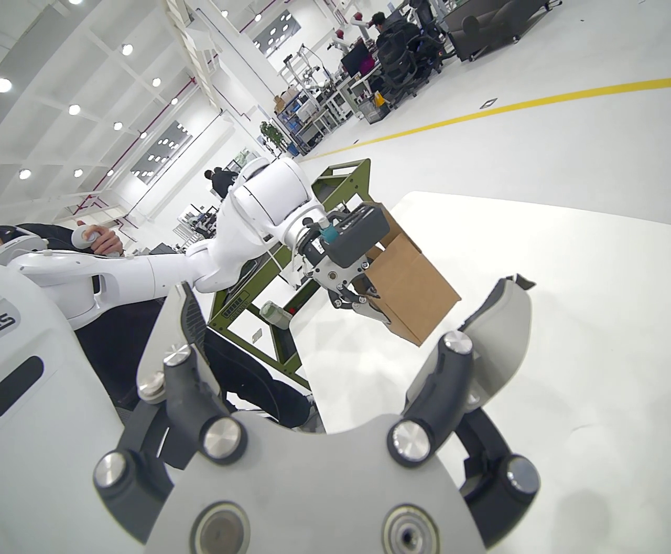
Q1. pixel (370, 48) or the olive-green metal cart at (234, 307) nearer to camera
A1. Looks like the olive-green metal cart at (234, 307).

